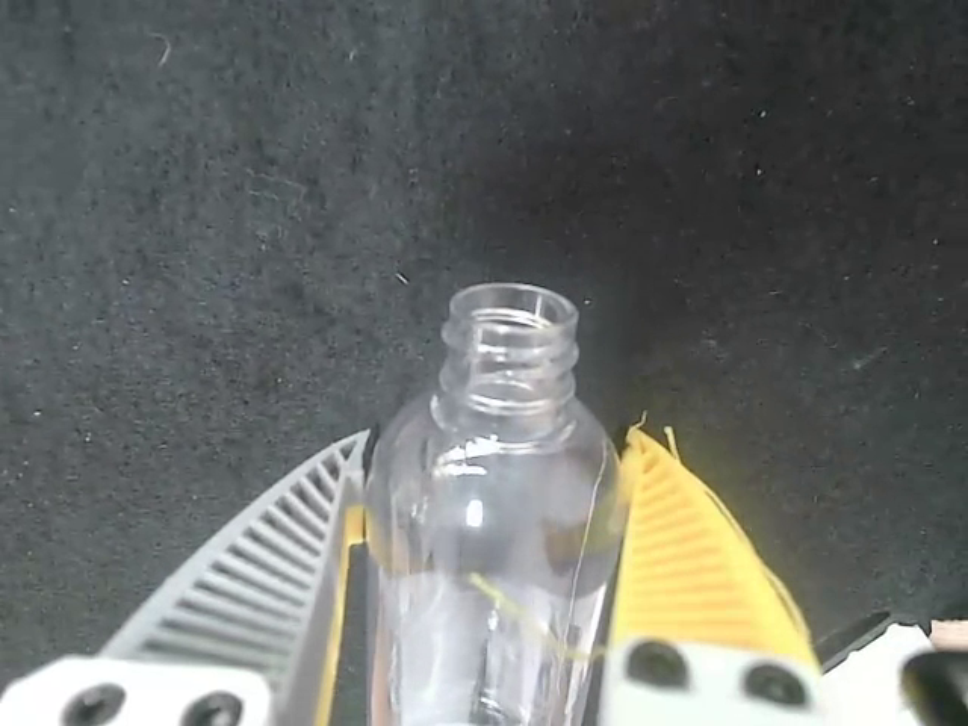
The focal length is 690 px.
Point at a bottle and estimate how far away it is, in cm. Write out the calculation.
Pixel: (495, 507)
Endpoints: (366, 505), (625, 505)
Span in the image = 625 − 366 = 259 px
Actual span ≈ 4.5 cm
Distance = focal length × actual span / span in the image = 690 × 4.5 / 259 = 12.0 cm
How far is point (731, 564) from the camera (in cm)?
9.8
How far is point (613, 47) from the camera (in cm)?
14.3
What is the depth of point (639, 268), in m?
0.165
